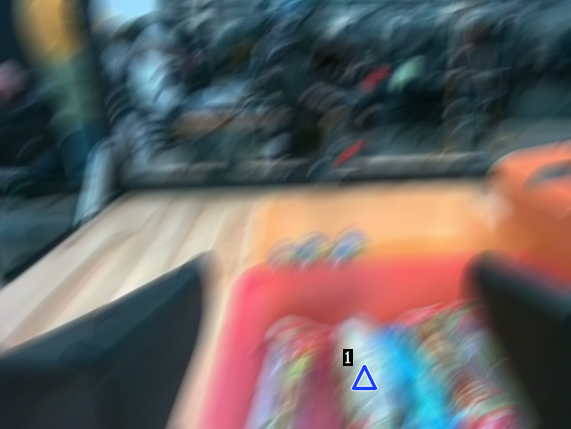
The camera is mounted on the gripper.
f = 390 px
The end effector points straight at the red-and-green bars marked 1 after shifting 2.2 cm to the right and 13.6 cm down.
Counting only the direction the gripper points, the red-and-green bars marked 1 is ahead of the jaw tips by 10.8 cm.
